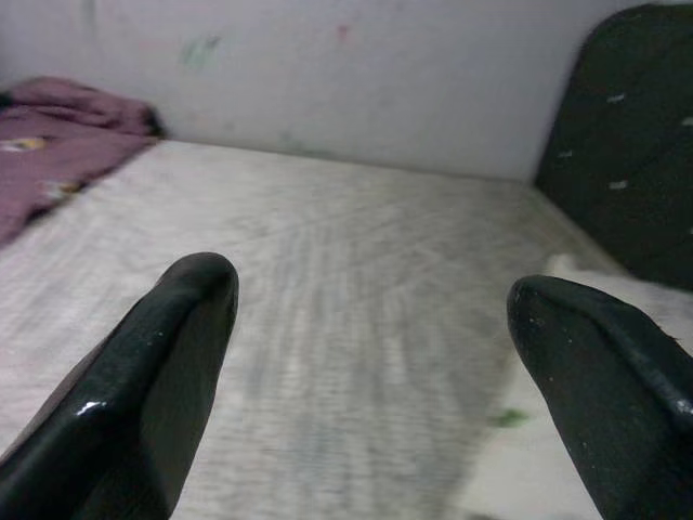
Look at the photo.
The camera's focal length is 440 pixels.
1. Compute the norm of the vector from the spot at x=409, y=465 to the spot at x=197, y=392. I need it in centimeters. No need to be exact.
51 centimeters.
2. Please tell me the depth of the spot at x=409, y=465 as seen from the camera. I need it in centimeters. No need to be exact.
52 centimeters.
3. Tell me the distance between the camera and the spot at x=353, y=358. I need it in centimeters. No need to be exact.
67 centimeters.
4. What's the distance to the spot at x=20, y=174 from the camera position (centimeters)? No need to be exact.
102 centimeters.
